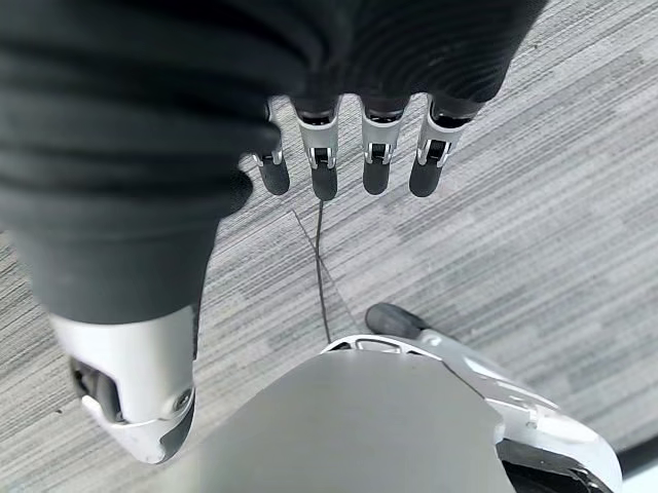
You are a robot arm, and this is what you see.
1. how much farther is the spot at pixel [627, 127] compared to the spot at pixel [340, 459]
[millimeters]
My estimate is 421 mm.
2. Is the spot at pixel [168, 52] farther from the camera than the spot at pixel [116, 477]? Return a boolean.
False
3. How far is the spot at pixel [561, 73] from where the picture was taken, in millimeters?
Roughly 548 mm from the viewpoint.
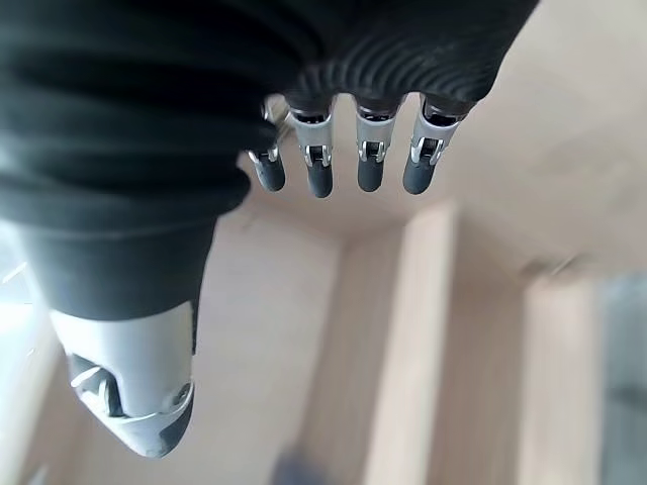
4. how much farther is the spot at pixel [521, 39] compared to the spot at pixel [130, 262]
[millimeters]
My estimate is 239 mm.
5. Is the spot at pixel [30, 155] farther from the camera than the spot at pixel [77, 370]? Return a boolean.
False
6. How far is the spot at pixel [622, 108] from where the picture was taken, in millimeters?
Roughly 337 mm from the viewpoint.
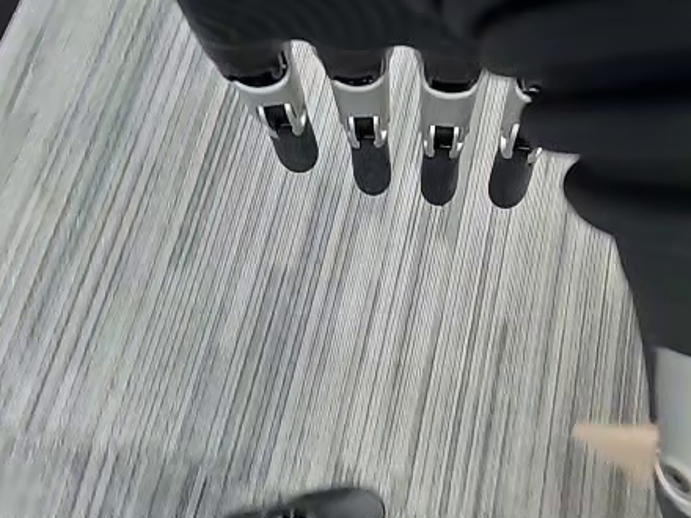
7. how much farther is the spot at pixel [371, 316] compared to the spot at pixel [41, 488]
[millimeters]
My estimate is 131 mm.
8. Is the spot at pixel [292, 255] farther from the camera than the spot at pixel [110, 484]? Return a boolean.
True
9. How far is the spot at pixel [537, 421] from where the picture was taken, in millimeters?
Roughly 650 mm from the viewpoint.
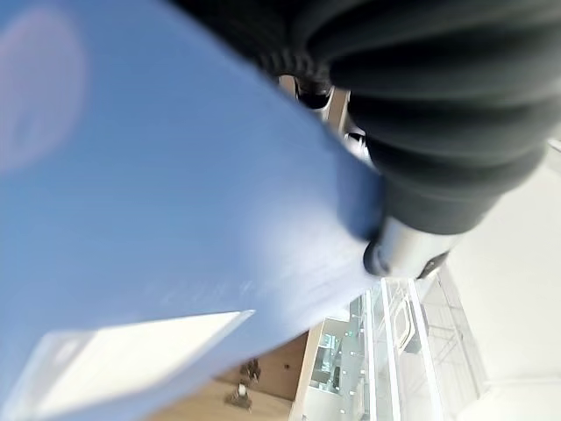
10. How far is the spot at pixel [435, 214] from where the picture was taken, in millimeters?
Roughly 73 mm from the viewpoint.
